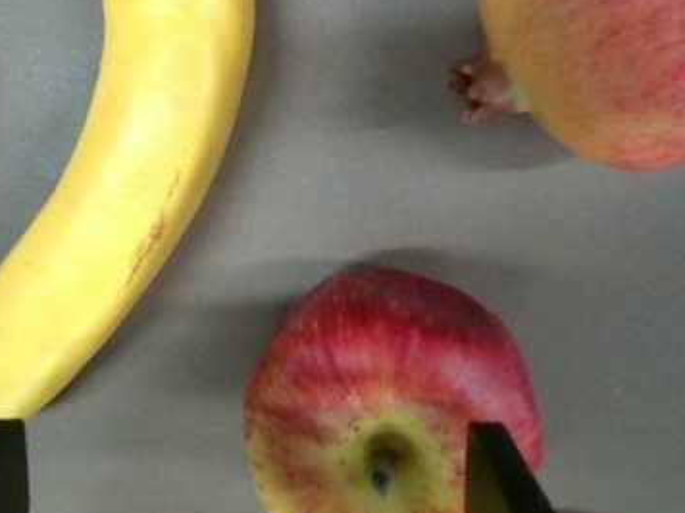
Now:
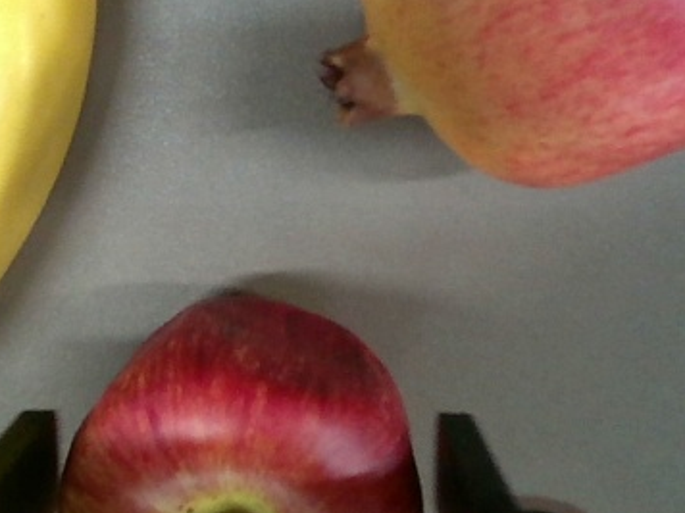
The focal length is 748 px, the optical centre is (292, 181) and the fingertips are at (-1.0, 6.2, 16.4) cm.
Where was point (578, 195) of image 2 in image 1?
[667, 176]
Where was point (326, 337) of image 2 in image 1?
[452, 297]
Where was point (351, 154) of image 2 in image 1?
[463, 146]
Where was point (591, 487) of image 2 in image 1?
[675, 436]
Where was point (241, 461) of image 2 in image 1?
[400, 387]
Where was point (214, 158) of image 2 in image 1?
[346, 152]
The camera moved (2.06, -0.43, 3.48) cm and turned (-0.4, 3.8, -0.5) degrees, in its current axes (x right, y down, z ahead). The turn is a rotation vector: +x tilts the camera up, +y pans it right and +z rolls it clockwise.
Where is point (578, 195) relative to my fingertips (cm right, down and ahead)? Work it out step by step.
Match in image 1: (667, 176)
Lens distortion: small, but the shift is too small to rely on once the turn is undone
Estimated depth ~ 17.9 cm
Right of the camera = (x - centre x) * depth / focal length = (578 - 292) * 17.9 / 748 = 6.8 cm
Down from the camera = (y - centre y) * depth / focal length = (195 - 181) * 17.9 / 748 = 0.3 cm
Offset = (right, down, depth) - fingertips = (6.8, 0.3, 17.9) - (-1.0, 6.2, 16.4) = (7.8, -5.9, 1.5) cm
If I closed now, would that point be between the fingertips? no
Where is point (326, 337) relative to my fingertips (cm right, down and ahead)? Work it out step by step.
Match in image 1: (452, 297)
Lens distortion: small
Corrected for the turn = (452, 297) rotated by (0.4, -3.8, 0.5) degrees = (400, 291)
Disparity in x = 400 - 326 = 74 px
Pixels from centre = 400 - 292 = 108 px
Depth = (focal length * move right - pixels from centre * move ahead) / disparity = (748 * 2.06 - 108 * 3.48) / 74 = (1540.88 - 375.84) / 74 = 1165.04 / 74 = 15.7 cm
Right of the camera = (x - centre x) * depth / focal length = (326 - 292) * 15.7 / 748 = 0.7 cm
Down from the camera = (y - centre y) * depth / focal length = (337 - 181) * 15.7 / 748 = 3.3 cm
Offset = (right, down, depth) - fingertips = (0.7, 3.3, 15.7) - (-1.0, 6.2, 16.4) = (1.7, -2.9, -0.7) cm
If I closed now, would that point be between the fingertips? no
